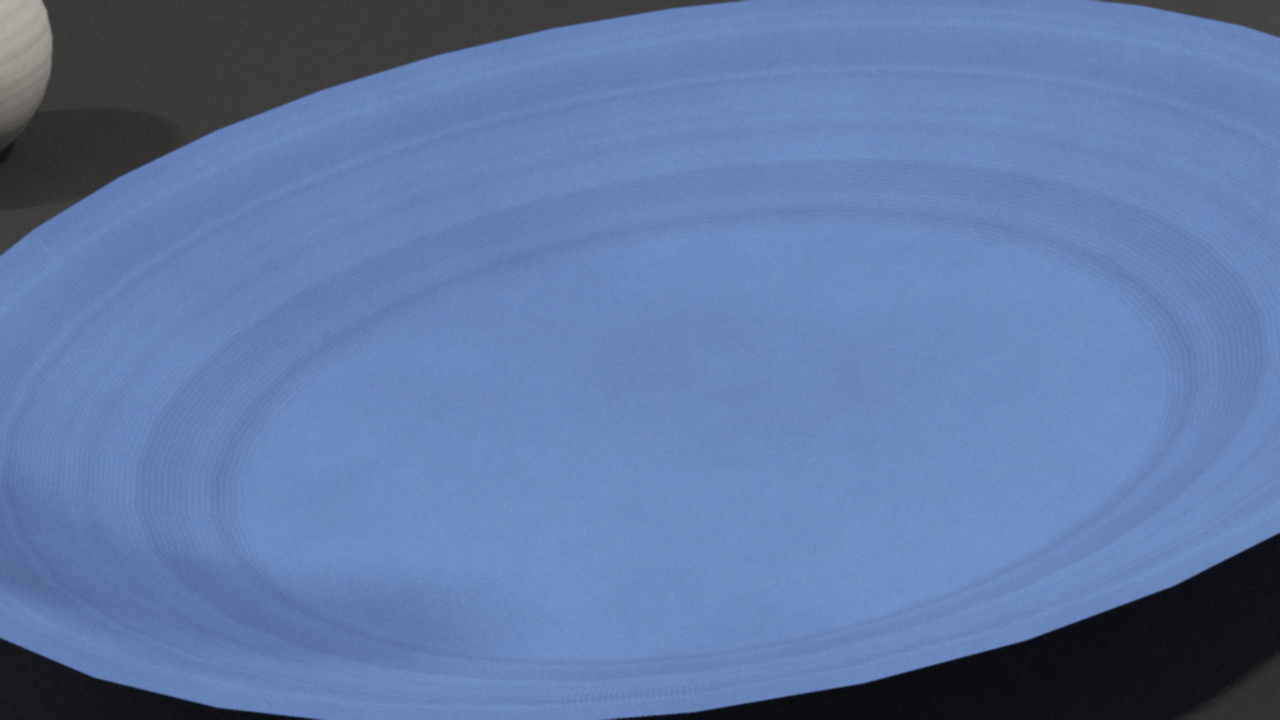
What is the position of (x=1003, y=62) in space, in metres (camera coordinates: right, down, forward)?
(0.056, -0.046, 0.671)

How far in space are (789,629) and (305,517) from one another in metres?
0.081

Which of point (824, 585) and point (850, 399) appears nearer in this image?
point (824, 585)

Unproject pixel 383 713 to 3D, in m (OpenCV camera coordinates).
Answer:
(-0.030, 0.041, 0.504)

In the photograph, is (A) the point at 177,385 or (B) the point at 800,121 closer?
(A) the point at 177,385

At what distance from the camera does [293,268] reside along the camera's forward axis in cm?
65.6

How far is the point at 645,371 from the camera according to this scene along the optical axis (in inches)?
24.47

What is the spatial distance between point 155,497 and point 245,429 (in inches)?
1.05

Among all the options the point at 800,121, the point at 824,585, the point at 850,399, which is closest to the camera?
the point at 824,585

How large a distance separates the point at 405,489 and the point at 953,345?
3.19 inches

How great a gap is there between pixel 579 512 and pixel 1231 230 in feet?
0.351

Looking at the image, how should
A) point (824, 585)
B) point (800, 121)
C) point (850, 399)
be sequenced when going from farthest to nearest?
point (800, 121)
point (850, 399)
point (824, 585)

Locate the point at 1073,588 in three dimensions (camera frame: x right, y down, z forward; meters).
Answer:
(0.052, 0.028, 0.522)

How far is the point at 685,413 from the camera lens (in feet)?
1.992

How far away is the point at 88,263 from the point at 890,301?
0.120 meters

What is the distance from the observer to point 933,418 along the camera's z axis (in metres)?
0.595

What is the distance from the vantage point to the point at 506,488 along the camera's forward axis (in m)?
0.594

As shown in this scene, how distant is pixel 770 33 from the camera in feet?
2.260

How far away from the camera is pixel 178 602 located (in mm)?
564

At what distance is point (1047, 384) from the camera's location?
59.9 centimetres

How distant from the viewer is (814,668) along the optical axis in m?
0.510

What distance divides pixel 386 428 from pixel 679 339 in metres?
0.046
